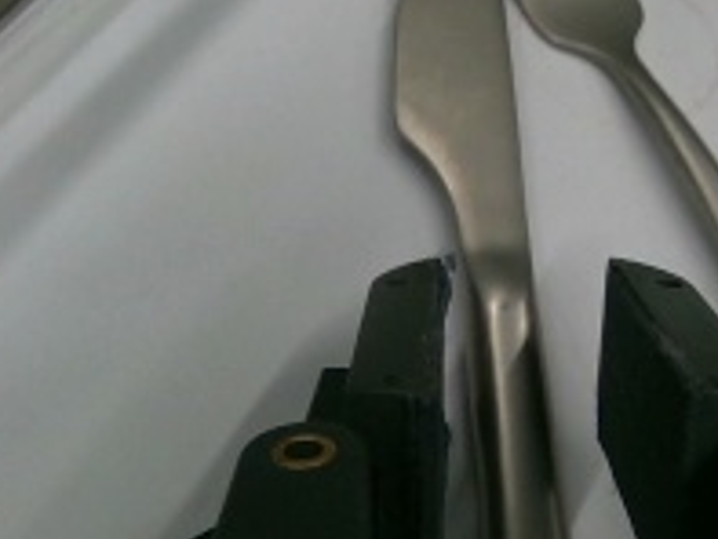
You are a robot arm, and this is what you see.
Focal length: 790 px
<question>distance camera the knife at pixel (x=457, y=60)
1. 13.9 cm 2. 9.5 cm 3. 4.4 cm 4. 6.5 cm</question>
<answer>1.</answer>
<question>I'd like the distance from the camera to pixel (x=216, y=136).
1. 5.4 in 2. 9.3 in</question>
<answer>1.</answer>
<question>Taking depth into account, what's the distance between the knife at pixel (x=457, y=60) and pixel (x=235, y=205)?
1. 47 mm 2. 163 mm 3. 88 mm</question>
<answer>1.</answer>
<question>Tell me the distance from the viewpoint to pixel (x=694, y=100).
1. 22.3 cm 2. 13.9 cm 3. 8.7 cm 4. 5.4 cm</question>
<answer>2.</answer>
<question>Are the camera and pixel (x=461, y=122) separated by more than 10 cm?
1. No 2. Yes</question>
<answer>2.</answer>
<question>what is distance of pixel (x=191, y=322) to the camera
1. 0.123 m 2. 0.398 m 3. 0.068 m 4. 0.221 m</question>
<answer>1.</answer>
